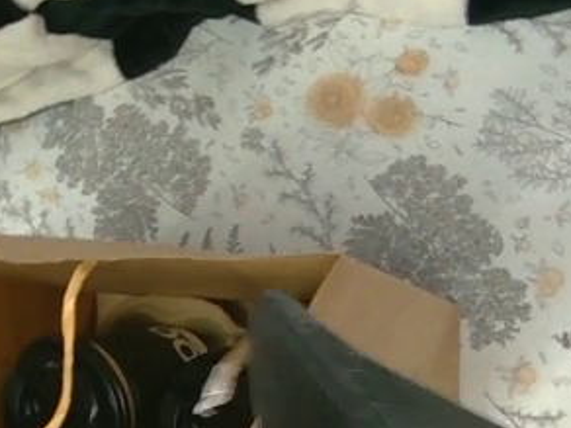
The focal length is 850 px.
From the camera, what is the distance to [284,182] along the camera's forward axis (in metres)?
0.601

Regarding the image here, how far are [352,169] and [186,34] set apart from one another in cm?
16.7

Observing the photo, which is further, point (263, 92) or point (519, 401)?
point (263, 92)

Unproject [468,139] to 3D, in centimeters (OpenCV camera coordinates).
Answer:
(11.2, -4.7, 57.3)

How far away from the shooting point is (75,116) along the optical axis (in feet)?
2.172

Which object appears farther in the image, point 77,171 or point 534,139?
point 77,171

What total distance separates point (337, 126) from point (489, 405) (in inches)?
7.99

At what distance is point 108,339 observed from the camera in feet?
1.733

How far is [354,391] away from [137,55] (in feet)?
1.853

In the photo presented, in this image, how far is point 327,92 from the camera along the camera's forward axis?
0.606m

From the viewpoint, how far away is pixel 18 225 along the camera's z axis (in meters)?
0.656

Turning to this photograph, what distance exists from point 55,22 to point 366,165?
236mm

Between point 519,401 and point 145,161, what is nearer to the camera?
point 519,401

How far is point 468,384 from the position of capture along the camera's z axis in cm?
54.4

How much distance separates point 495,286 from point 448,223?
47 millimetres

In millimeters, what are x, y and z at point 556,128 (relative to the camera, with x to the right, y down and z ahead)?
(160, -53, 560)

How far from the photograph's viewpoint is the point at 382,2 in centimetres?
58.8

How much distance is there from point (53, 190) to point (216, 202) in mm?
139

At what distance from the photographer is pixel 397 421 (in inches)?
3.63

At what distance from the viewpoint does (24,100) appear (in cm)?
66.2

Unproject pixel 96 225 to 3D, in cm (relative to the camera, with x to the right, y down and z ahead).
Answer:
(-14.5, 0.9, 63.6)
